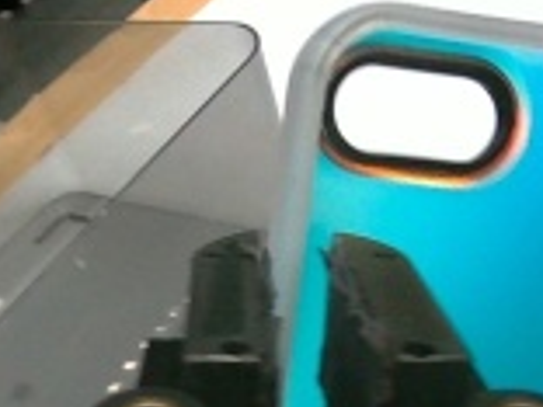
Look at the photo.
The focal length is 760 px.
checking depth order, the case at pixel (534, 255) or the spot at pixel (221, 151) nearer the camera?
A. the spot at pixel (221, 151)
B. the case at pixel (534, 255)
B

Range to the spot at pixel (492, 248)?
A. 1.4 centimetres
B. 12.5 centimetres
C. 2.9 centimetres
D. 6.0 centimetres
B

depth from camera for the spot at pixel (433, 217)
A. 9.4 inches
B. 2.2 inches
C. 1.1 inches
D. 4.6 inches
D

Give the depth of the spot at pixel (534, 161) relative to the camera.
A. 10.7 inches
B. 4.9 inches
B

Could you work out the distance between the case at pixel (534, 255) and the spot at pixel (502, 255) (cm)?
0.5 centimetres

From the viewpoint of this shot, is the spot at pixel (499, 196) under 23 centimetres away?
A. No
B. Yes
B

